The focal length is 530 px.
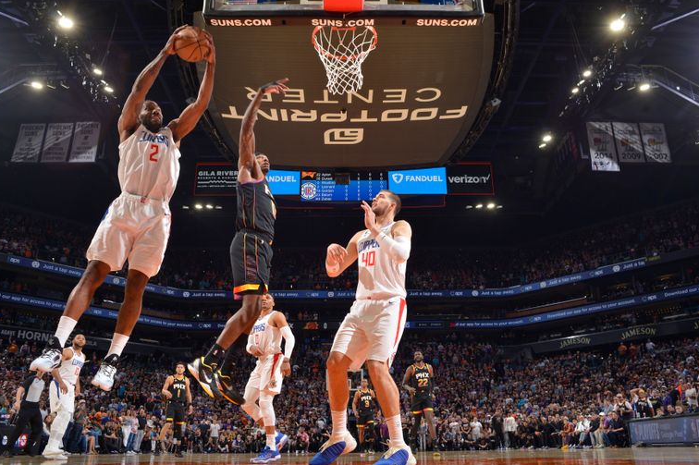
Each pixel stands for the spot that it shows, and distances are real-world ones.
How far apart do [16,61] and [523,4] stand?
18294mm

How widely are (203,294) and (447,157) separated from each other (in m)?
24.8

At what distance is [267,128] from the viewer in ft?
30.1

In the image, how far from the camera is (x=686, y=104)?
1972cm

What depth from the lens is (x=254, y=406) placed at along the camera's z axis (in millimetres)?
8277

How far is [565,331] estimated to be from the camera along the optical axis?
31874mm

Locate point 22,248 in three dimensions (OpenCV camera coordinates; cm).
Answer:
(-1648, 79, 2721)

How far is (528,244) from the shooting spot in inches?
1366

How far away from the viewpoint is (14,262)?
26.4 metres

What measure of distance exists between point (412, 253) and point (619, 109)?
16285mm

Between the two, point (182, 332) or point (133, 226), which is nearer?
point (133, 226)

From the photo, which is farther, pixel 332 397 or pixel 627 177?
pixel 627 177

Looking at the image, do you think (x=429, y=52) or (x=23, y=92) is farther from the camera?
(x=23, y=92)

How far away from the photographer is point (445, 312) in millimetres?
34413

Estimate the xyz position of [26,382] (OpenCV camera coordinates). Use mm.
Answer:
(-5581, 2587, 9334)

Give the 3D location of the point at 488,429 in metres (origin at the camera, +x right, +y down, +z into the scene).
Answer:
(5.52, 7.81, 21.14)

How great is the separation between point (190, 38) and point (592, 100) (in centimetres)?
1845

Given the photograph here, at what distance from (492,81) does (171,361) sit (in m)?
27.7

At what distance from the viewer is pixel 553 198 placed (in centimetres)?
2820

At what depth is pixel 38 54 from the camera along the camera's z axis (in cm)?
1907

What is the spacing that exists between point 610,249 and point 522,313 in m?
6.28

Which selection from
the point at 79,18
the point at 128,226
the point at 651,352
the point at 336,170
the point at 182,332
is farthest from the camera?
the point at 182,332

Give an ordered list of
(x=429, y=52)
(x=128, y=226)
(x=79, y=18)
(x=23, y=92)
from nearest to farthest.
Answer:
(x=128, y=226)
(x=429, y=52)
(x=79, y=18)
(x=23, y=92)
